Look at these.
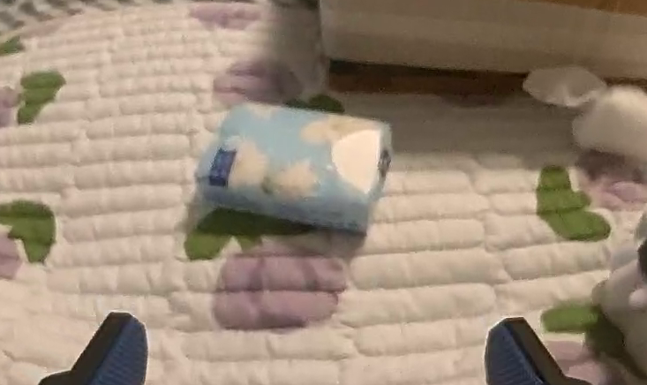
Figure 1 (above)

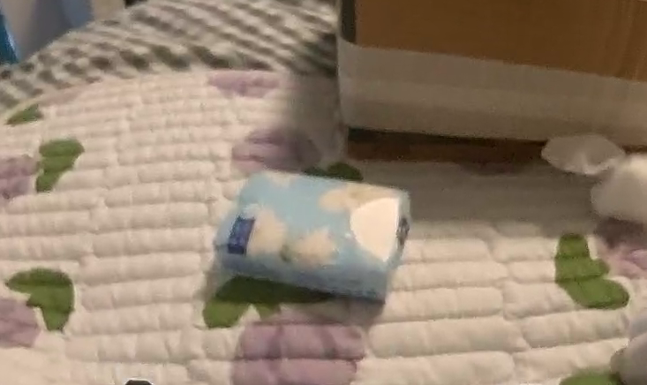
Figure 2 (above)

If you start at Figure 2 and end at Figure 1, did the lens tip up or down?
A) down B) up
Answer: A) down
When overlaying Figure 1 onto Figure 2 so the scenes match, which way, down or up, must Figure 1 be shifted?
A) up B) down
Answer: B) down
